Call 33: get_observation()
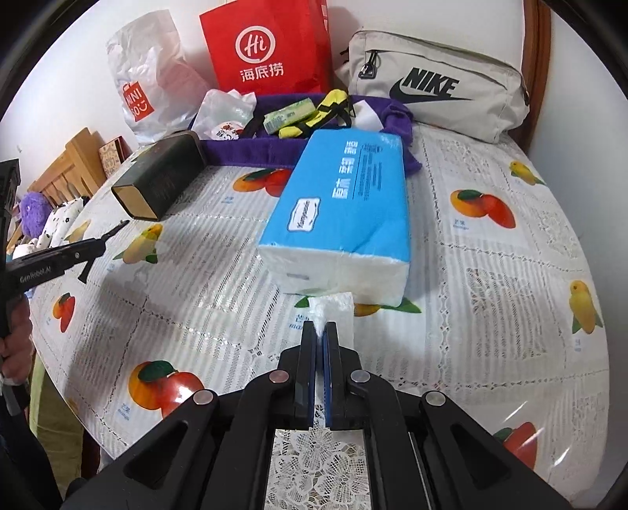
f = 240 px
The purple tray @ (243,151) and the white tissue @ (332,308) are 10 inches apart.
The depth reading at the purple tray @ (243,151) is 11 inches.
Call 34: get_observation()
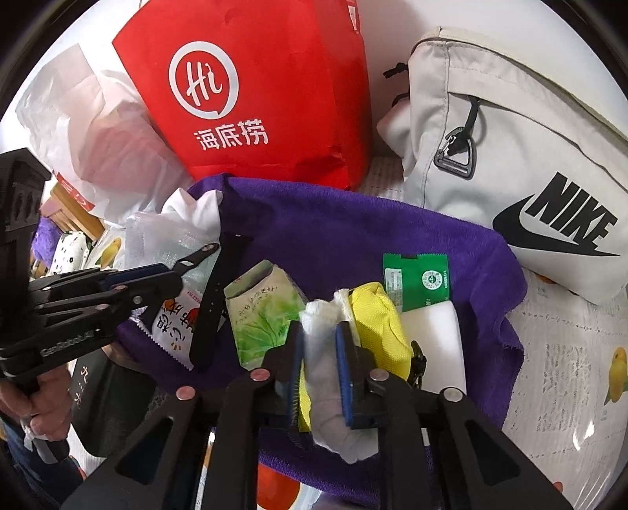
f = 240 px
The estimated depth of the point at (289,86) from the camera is 6 inches.
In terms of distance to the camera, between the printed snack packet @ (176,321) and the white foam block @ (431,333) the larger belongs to the printed snack packet.
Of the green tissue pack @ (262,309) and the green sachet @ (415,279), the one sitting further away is the green sachet.
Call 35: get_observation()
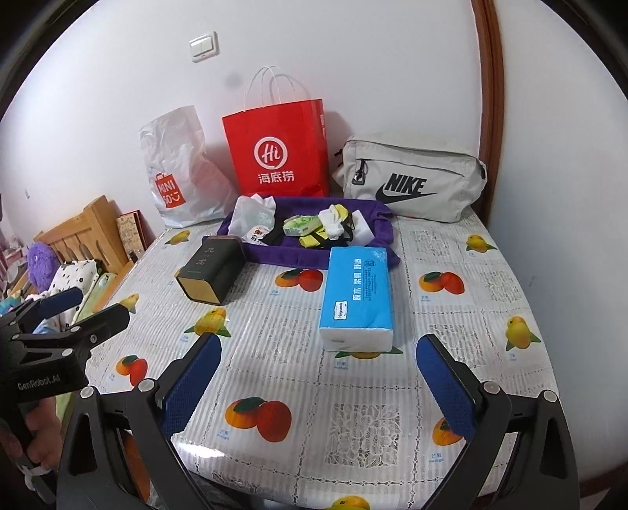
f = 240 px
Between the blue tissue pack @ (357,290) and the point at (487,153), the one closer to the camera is the blue tissue pack @ (357,290).
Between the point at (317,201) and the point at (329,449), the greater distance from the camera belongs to the point at (317,201).
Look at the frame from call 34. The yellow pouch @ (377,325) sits 4 inches from the camera.
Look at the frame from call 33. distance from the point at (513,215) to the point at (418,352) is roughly 8 inches
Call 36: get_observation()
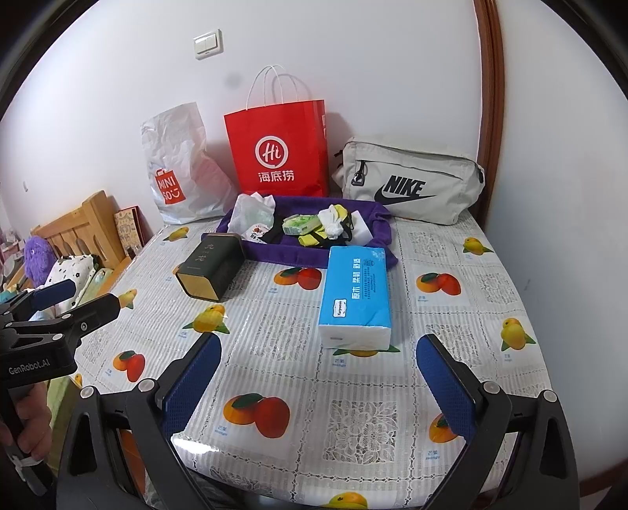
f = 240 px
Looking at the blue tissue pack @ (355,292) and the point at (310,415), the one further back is the blue tissue pack @ (355,292).
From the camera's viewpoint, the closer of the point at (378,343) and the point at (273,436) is the point at (273,436).
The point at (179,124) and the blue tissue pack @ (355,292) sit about 21 inches from each other.
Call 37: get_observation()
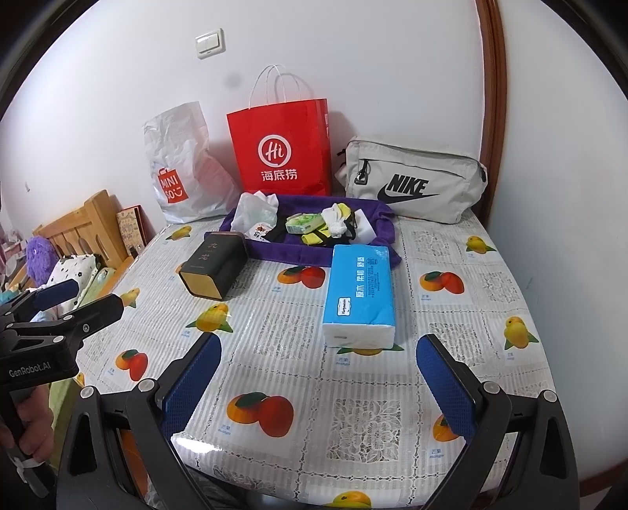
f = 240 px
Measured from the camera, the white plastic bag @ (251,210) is 20 inches away.
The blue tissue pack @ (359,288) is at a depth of 12 inches.
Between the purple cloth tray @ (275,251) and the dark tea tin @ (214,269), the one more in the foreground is the dark tea tin.
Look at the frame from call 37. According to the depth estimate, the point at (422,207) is 20 inches from the camera.
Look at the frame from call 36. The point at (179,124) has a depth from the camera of 17 inches.
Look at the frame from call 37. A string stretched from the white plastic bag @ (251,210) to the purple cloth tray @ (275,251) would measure 5 inches.
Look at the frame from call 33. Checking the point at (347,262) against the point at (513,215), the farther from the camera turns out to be the point at (513,215).
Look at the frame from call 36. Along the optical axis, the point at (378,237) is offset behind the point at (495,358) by 7 inches.
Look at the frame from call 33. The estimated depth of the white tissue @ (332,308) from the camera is 5 inches.
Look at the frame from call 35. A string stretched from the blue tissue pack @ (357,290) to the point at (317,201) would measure 13 inches.
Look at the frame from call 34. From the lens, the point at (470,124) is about 5 inches away.
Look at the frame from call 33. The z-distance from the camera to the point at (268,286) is 7 inches.
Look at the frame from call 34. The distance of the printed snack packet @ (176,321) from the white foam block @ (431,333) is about 8 inches.
